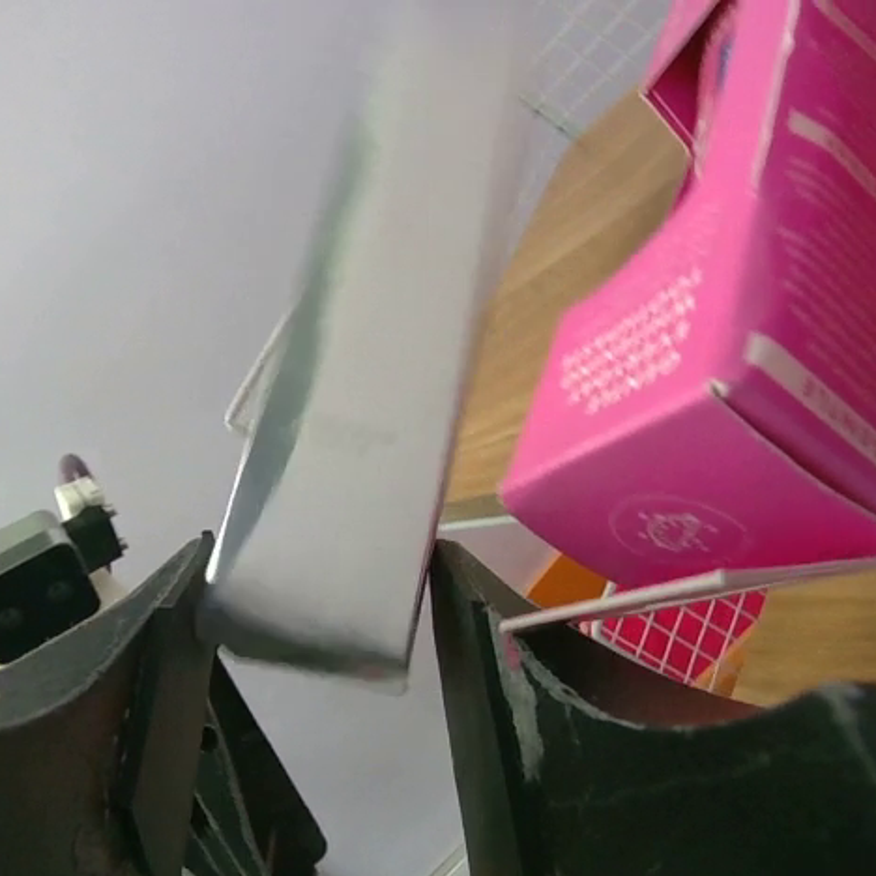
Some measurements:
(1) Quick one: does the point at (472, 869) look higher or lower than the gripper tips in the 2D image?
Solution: lower
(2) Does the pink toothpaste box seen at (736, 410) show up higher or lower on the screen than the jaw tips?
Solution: higher
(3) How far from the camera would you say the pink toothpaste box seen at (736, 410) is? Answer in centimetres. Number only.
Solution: 7.2
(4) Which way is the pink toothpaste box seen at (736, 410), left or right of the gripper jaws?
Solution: right
